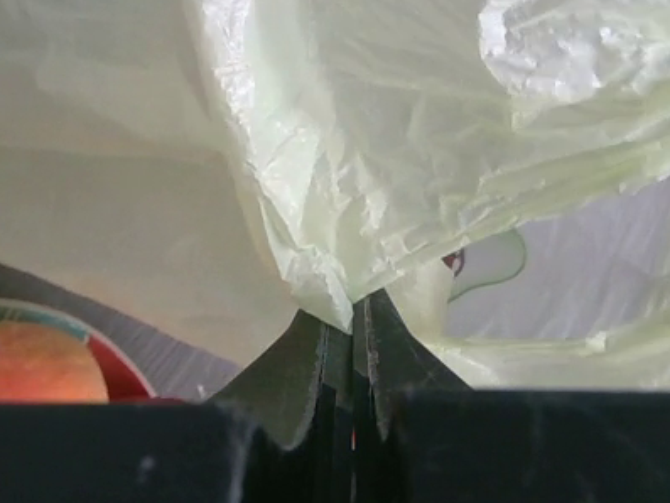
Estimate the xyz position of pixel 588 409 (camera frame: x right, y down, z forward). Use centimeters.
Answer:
(1.3, 0.8, 3.4)

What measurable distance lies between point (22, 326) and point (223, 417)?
0.242m

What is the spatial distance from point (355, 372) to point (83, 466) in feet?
0.205

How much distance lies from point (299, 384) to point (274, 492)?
0.131 ft

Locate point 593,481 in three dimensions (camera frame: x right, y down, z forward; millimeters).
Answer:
(12, 11, 32)

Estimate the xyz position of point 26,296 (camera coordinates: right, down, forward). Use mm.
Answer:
(-140, 20, 307)

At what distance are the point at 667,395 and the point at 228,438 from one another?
0.023 m

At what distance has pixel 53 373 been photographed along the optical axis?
0.240 metres

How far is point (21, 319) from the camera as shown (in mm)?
276

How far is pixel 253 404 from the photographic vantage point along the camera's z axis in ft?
0.264

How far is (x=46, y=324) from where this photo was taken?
0.263m

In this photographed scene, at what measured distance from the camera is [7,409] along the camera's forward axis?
0.117 ft

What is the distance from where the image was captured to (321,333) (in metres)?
0.108

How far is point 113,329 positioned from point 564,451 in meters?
0.337

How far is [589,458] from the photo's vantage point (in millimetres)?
33

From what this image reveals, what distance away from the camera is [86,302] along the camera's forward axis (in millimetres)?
333

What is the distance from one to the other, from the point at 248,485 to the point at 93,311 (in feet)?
1.045

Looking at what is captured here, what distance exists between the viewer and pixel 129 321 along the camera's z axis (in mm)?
353
